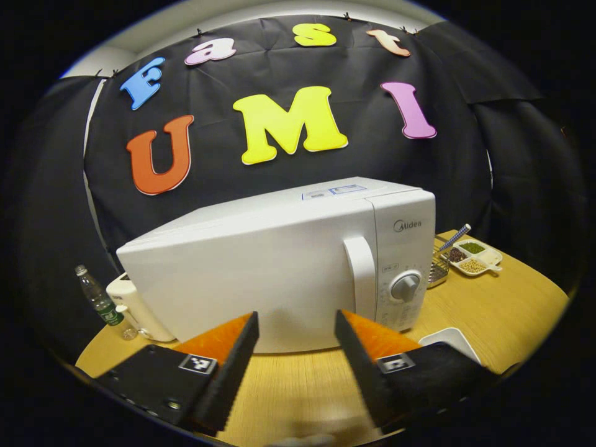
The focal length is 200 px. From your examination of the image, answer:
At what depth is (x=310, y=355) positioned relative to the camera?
229 mm

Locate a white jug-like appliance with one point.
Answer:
(131, 304)

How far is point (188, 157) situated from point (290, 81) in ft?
1.511

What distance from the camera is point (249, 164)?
0.579 m

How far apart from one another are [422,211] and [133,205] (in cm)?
80.8

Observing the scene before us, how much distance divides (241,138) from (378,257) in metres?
0.575

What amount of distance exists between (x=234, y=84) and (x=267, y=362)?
86.1 centimetres

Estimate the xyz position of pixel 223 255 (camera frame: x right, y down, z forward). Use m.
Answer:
(-0.069, 0.033, 0.171)

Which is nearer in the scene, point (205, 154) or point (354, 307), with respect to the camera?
point (354, 307)

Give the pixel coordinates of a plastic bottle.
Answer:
[97, 298]

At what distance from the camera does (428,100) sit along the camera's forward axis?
500 millimetres

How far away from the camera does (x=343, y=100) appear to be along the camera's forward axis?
21.73 inches

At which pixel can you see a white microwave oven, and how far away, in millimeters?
[277,267], 175 millimeters

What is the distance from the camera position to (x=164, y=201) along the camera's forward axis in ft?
1.829

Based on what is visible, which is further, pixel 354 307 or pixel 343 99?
pixel 343 99

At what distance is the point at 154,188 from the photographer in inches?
21.35

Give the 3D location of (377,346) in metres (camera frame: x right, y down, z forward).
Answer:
(0.044, 0.077, 0.083)

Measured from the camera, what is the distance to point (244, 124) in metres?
0.550

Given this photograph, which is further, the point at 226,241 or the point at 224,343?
the point at 226,241

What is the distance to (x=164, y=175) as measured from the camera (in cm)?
54.1
